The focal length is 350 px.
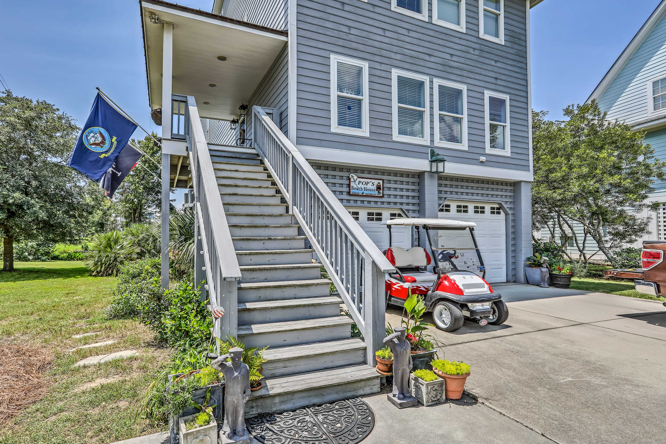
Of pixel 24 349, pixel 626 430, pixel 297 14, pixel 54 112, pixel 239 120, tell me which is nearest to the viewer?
pixel 626 430

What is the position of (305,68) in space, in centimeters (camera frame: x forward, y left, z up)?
(693, 55, 306)

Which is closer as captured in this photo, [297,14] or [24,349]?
[24,349]

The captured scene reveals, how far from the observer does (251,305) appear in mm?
3586

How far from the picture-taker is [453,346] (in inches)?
175

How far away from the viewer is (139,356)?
13.2 ft

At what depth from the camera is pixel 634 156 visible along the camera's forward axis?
11281 millimetres

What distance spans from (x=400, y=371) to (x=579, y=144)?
12.8 metres

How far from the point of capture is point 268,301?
3.77 meters

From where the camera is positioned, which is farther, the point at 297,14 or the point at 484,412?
the point at 297,14

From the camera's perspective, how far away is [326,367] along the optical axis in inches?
129

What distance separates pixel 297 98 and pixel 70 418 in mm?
5864

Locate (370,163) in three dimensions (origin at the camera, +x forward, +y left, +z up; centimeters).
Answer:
(752, -81, 125)

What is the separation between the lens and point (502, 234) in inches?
386

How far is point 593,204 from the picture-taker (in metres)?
11.4

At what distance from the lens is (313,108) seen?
6.99m

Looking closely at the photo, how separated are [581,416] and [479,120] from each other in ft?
24.9

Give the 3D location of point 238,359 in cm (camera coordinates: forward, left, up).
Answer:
(245, 67, -96)

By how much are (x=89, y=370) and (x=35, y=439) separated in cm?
129

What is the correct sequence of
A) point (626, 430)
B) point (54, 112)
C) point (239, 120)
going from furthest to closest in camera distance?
point (54, 112)
point (239, 120)
point (626, 430)

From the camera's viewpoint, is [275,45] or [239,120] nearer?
[275,45]

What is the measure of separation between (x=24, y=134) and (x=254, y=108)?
1144cm

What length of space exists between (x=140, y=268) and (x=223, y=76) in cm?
500
